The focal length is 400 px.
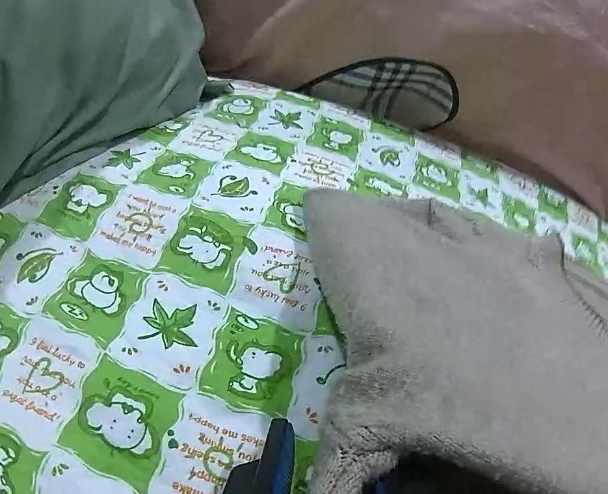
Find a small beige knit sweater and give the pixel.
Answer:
[499, 348]

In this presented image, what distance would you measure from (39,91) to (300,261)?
0.612ft

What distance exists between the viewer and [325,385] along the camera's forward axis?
160 mm

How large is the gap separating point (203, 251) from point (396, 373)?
0.381 feet

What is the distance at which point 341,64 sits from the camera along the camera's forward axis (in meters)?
0.321

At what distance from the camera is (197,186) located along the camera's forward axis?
22.7 cm

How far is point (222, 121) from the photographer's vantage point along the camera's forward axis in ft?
0.944

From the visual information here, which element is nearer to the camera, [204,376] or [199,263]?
[204,376]

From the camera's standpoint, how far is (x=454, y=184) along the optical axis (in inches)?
11.71

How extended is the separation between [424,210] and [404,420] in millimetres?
150

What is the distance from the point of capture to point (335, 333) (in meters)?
0.180

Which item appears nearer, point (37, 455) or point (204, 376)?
point (37, 455)

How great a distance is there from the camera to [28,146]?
19.2 cm

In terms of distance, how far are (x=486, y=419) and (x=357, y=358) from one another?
0.158 feet

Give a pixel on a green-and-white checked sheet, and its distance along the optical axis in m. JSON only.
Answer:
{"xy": [90, 309], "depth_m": 0.159}

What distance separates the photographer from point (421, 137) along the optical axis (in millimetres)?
331

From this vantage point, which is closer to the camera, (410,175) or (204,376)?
(204,376)

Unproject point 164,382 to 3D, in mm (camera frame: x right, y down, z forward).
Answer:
(-55, 51, 143)

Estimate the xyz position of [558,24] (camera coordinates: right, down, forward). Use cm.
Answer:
(19.9, -19.9, 24.6)
